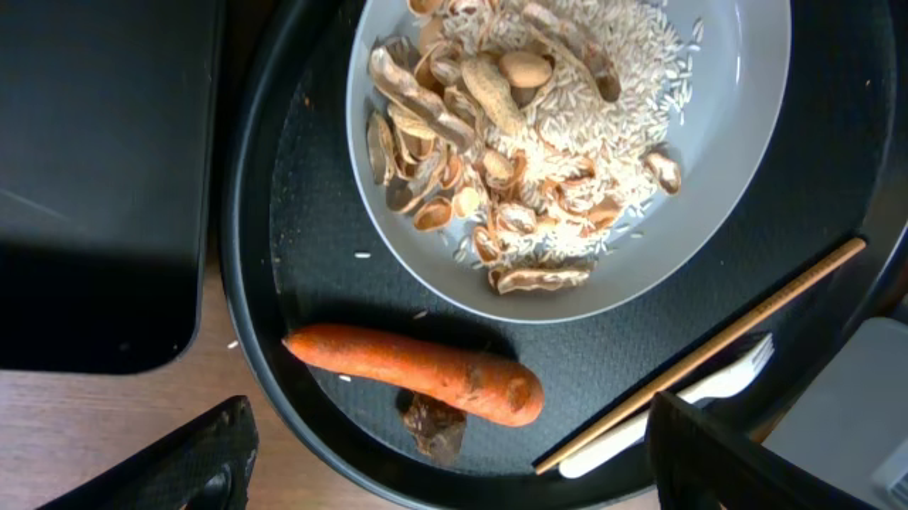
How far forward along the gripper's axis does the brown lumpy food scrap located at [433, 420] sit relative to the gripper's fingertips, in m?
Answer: Roughly 0.102 meters ahead of the tips.
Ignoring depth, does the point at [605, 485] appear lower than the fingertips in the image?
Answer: Yes.
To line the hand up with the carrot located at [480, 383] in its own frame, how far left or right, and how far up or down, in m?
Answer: It's 0.013 meters right and 0.078 meters down in the gripper's frame.
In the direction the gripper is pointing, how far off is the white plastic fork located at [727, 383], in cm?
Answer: 15.5 centimeters in the pointing direction.
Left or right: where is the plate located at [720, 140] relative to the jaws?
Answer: Should be right.
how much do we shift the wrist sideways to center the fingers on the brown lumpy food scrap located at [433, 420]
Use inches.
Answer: Approximately 0.4 inches left.
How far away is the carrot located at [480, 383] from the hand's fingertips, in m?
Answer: Estimated at 0.126 meters.
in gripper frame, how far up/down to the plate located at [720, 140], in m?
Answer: In gripper coordinates, the vertical correction needed to align with the plate located at [720, 140] is 0.027 meters up.
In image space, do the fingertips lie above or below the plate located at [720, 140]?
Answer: The fingertips appear below the plate located at [720, 140] in the photo.
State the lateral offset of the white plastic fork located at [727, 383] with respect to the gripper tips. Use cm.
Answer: Approximately 17.3 centimeters right.
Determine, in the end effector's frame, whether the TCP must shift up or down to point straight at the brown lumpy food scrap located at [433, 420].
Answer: It's down in the gripper's frame.
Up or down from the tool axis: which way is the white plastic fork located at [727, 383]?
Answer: It's down.
